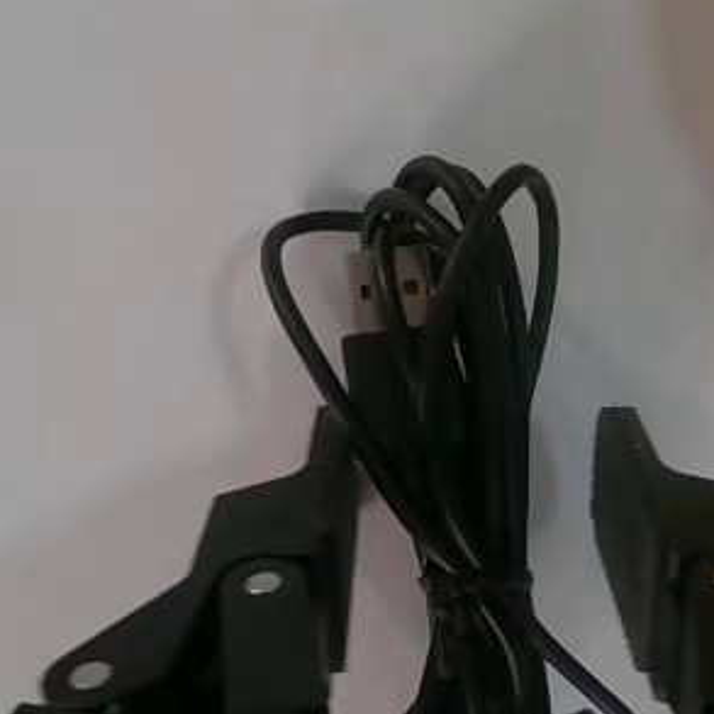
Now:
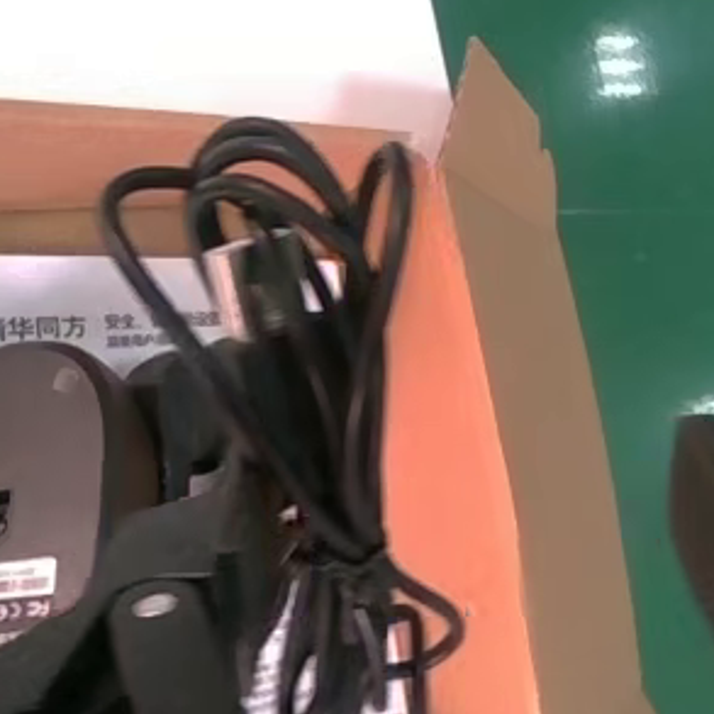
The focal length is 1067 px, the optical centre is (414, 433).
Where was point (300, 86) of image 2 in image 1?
out of view
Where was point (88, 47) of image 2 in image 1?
out of view
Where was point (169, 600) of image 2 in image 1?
on the gripper
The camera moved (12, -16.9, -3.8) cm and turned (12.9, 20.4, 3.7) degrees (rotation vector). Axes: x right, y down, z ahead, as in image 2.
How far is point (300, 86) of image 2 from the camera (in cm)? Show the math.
Match in image 1: out of view, so can't triangulate
Estimated depth ≈ 38.6 cm
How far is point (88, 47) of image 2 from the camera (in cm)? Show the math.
Match in image 1: out of view, so can't triangulate
Estimated depth ≈ 33.6 cm
